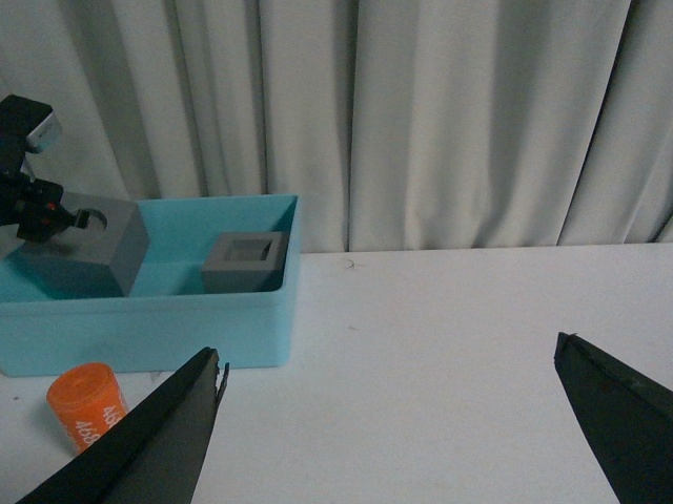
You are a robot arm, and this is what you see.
- The box at x=55, y=331 sideways from the fingers: how far in cm? Roughly is fine.
= left 28
- Sideways distance, fingertips to the square hollow at x=246, y=261 in cm? Roughly is fine.
= left 11
- Along the approach axis only, how far from the fingertips to the box at x=55, y=331 in cm? Roughly is fine. Digits only.
= 24
- What is the depth gap between the gripper fingertips and the square hollow at x=246, y=261, along the approach direction only in cm? Roughly is fine. Digits only.
= 32
